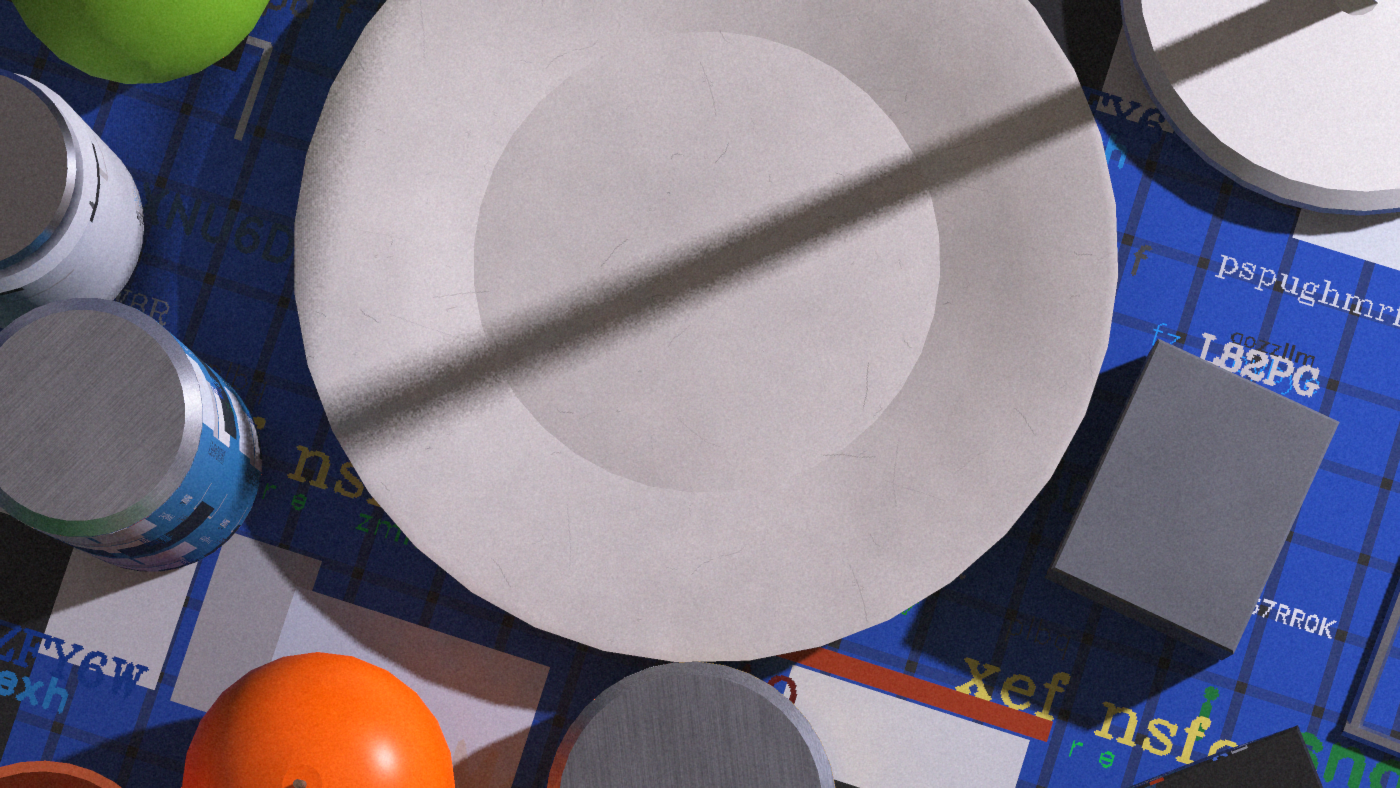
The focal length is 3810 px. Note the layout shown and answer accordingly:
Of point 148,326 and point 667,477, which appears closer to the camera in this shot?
point 148,326

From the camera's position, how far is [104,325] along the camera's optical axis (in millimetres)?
1040

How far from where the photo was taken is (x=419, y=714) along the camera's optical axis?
1096mm

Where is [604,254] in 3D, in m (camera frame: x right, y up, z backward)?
(-0.029, 0.042, -1.158)

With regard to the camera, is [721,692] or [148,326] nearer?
[148,326]

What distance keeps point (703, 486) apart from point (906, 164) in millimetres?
116

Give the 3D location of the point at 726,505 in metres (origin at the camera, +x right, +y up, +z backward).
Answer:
(0.008, -0.034, -1.145)

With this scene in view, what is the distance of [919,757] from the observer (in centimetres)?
113.9

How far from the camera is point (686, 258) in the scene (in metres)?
1.16

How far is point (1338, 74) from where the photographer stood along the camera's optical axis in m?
1.14

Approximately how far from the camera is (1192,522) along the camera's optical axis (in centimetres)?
111.2

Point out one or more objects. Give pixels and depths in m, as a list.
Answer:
- plate [705, 301]: 1.155 m

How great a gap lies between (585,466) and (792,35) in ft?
0.48

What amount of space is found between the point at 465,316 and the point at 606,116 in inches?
2.95

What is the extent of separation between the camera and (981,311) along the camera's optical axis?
1148 mm

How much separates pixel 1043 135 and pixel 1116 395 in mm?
82

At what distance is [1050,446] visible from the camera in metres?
1.13
